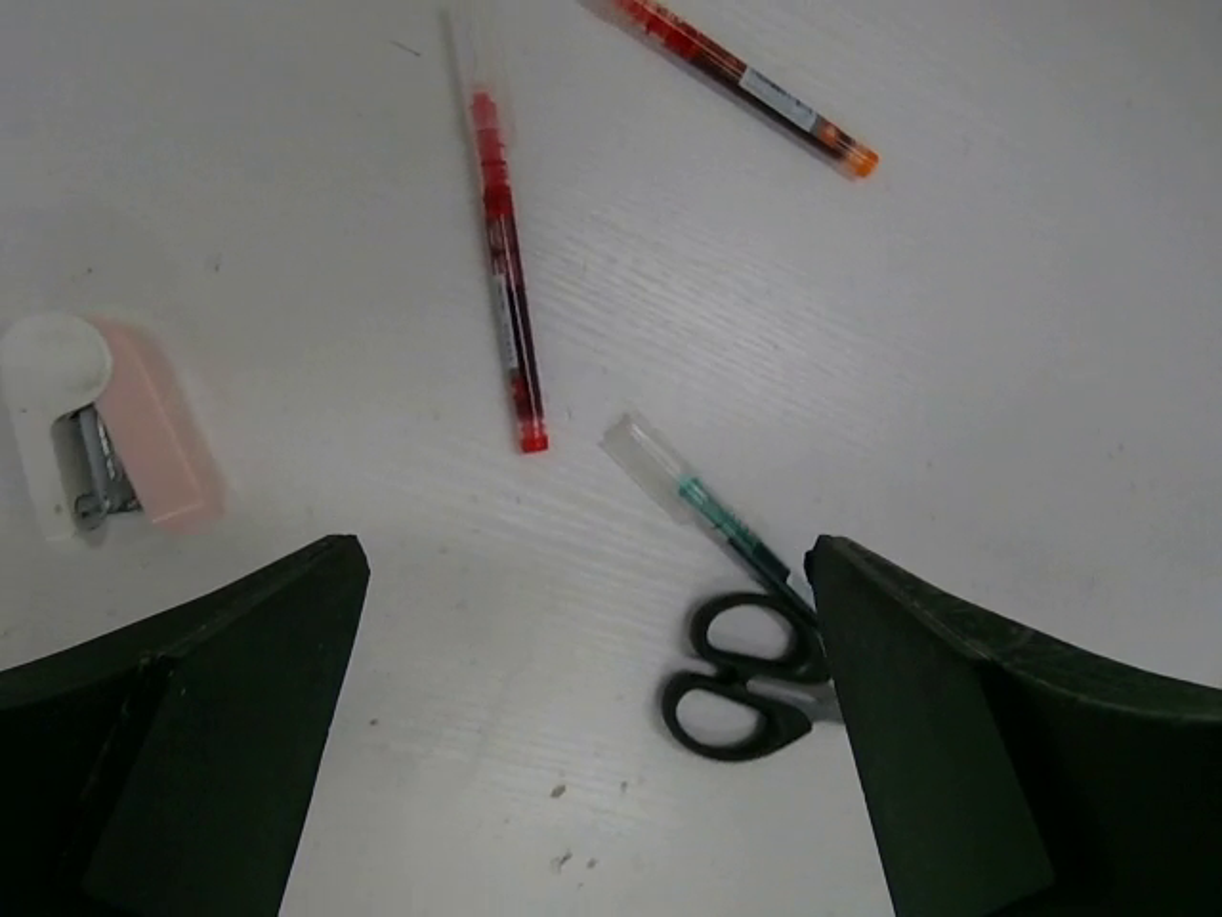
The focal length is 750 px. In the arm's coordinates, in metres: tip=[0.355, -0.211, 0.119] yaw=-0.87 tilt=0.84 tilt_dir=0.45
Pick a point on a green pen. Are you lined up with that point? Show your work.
Green pen: at (634, 444)
Where the gripper would land if lowered vertically: (515, 492)
Error right in the picture ≈ 0.041 m
Error up in the picture ≈ 0.015 m
Picture right, in the arm's axes = (cos(yaw), sin(yaw)) = (cos(-0.87), sin(-0.87)) = (0.645, -0.764)
Picture up, in the arm's axes = (-sin(yaw), cos(yaw)) = (0.764, 0.645)
Move = error right * picture right + error up * picture up = 0.041 * (0.645, -0.764) + 0.015 * (0.764, 0.645) = (0.038, -0.022) m
Goal = tip + move = (0.355, -0.211) + (0.038, -0.022) = (0.393, -0.233) m
Length of the move = sqrt(0.038^2 + (-0.022)^2) = 0.044 m
Lined up (within 0.02 m)? 0.044 >= 0.02, so no
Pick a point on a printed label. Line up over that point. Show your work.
Printed label: at (757, 85)
Where the gripper would land if lowered vertically: (515, 492)
Error right in the picture ≈ 0.081 m
Error up in the picture ≈ 0.135 m
Picture right, in the arm's axes = (cos(yaw), sin(yaw)) = (cos(-0.87), sin(-0.87)) = (0.645, -0.764)
Picture up, in the arm's axes = (-sin(yaw), cos(yaw)) = (0.764, 0.645)
Move = error right * picture right + error up * picture up = 0.081 * (0.645, -0.764) + 0.135 * (0.764, 0.645) = (0.155, 0.025) m
Goal = tip + move = (0.355, -0.211) + (0.155, 0.025) = (0.510, -0.186) m
Length of the move = sqrt(0.155^2 + 0.025^2) = 0.157 m
Already lined up (within 0.02 m)? 0.157 >= 0.02, so no
